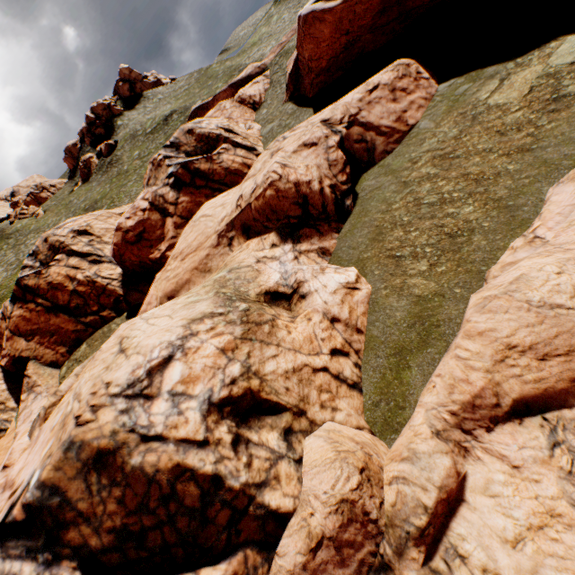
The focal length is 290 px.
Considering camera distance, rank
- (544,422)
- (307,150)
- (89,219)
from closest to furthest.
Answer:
(544,422), (307,150), (89,219)

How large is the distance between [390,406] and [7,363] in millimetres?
31248

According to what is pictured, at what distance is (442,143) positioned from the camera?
14609mm

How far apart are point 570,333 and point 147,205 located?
25.2 m

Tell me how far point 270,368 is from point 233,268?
225 inches

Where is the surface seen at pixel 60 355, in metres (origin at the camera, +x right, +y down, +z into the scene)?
(-19.12, 5.72, 24.23)

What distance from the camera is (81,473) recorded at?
673 centimetres

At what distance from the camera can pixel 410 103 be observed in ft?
55.5

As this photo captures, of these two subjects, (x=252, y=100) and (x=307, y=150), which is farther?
(x=252, y=100)

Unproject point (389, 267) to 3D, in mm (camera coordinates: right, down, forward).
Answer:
(4284, -849, 12078)

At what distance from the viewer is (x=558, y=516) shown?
207 inches

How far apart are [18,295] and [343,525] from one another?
1247 inches

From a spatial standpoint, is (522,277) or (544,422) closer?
(544,422)

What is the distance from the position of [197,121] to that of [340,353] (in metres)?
26.0

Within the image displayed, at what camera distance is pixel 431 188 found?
13250mm

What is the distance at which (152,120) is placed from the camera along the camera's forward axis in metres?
55.5

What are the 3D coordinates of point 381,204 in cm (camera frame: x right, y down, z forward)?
(467, -413, 1430)

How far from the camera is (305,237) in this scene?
14602 millimetres

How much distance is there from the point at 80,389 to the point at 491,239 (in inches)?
578

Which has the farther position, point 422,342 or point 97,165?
point 97,165

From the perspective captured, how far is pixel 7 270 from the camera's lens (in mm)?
47094

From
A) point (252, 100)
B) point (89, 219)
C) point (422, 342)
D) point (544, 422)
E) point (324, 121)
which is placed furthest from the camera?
point (252, 100)

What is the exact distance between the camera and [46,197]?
66062mm
